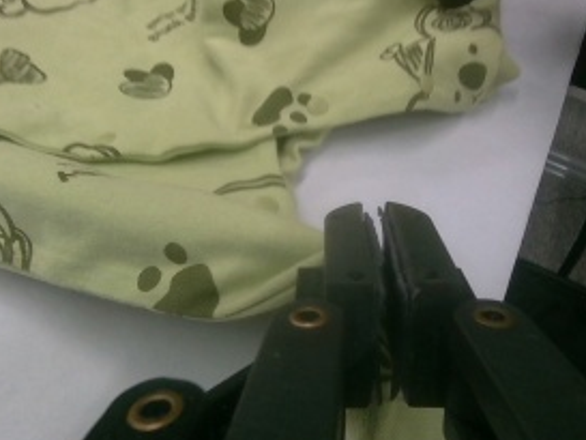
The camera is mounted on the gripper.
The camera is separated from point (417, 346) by 78 mm.
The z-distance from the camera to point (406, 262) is 87 mm.
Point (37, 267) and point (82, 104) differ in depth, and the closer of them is point (37, 267).
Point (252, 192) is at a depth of 184 mm.
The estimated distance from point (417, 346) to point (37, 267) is 133 mm.
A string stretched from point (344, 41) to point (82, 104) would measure 126 mm.
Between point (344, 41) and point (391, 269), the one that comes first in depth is point (391, 269).
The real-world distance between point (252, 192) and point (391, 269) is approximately 100 mm.
